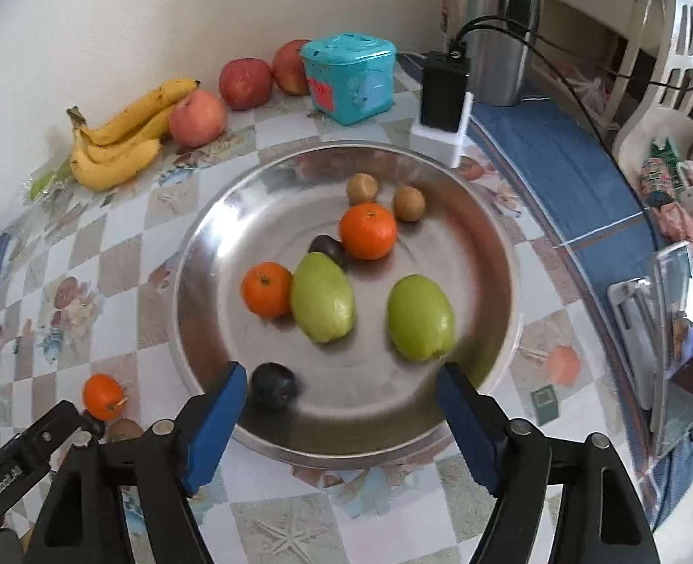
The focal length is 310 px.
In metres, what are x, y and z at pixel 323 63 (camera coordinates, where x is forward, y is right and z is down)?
(0.232, -0.020, -0.205)

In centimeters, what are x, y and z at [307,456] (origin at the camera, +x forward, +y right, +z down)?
(13.4, -1.9, 8.8)

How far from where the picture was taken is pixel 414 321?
6.41 inches

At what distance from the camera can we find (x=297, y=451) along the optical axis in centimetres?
13.7

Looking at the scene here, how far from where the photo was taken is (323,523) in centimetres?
14.1

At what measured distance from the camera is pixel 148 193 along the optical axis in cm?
28.2

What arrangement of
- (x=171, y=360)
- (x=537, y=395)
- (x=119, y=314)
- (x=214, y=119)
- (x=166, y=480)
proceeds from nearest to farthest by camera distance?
(x=166, y=480)
(x=537, y=395)
(x=171, y=360)
(x=119, y=314)
(x=214, y=119)

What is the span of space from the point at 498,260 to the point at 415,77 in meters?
0.316

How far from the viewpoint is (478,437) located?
6.9 centimetres

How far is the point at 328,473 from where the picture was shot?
0.514 feet

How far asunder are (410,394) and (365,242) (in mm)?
100

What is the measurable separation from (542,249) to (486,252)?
0.222 ft

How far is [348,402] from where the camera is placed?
0.575ft

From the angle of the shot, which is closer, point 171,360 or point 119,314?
point 171,360

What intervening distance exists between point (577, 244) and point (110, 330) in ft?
1.399

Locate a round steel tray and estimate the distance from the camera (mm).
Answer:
(222, 223), 222 mm

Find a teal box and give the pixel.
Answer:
[348, 77]

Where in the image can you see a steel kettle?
(494,35)

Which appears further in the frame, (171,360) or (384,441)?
(171,360)

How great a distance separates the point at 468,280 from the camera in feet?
0.655

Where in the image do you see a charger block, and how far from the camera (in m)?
(442, 112), 0.223 m
